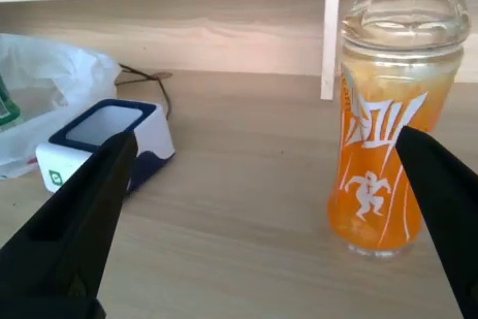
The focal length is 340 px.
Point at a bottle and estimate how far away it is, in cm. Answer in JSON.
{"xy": [405, 24], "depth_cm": 16.9}
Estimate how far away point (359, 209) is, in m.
0.24
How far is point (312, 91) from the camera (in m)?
0.55
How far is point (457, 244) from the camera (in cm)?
8.6
